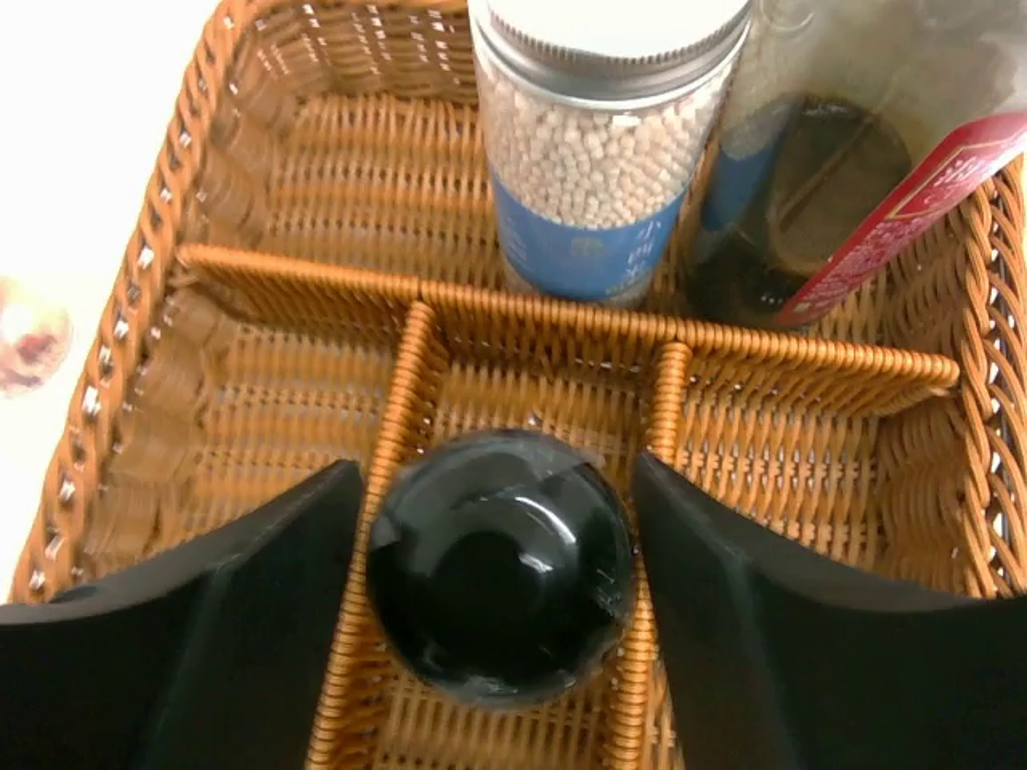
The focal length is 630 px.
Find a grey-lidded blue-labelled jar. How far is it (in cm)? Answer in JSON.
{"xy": [602, 153], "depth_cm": 13.6}
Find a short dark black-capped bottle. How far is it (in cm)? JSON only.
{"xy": [498, 554], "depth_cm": 10.3}
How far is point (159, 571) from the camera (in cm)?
8.2
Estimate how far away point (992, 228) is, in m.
0.20
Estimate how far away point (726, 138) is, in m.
0.16
